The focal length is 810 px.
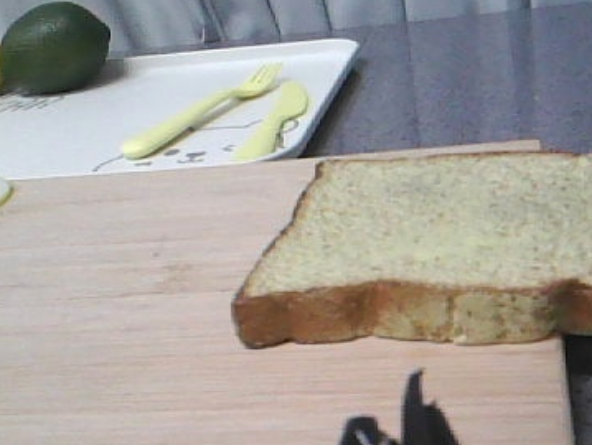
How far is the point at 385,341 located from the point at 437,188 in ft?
0.27

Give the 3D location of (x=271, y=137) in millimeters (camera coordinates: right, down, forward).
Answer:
(-14, -49, 480)

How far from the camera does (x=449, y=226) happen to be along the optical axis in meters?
0.28

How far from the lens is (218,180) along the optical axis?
404mm

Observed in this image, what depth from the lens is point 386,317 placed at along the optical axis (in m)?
0.25

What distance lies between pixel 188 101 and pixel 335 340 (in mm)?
370

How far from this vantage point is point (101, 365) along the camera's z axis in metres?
0.27

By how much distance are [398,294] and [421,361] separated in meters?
0.02

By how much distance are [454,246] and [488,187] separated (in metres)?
0.05

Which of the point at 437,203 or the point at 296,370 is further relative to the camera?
the point at 437,203

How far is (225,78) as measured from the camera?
0.64 meters

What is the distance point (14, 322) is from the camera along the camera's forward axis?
0.31 m

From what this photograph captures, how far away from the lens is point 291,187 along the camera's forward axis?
383 mm

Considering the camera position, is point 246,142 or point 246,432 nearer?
point 246,432

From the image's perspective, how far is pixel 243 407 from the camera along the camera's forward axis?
0.23 m

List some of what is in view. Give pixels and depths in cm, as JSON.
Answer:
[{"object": "bread", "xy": [479, 248], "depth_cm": 26.4}, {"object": "wooden cutting board", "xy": [76, 373], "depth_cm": 26.8}]

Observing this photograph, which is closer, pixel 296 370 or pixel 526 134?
pixel 296 370

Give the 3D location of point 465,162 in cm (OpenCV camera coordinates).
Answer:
(7.1, -2.5, 33.4)
